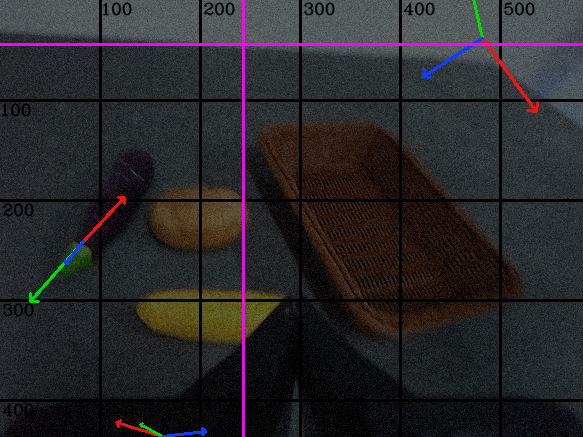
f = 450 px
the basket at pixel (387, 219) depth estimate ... 0.55 m.
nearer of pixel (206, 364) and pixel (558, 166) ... Pixel (206, 364).
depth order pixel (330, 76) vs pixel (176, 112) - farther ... Pixel (330, 76).
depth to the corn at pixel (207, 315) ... 0.36 m.
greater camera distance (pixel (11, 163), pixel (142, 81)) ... Pixel (142, 81).
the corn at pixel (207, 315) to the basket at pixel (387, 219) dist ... 0.27 m.
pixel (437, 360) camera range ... 0.43 m.
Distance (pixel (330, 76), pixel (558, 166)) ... 0.43 m.
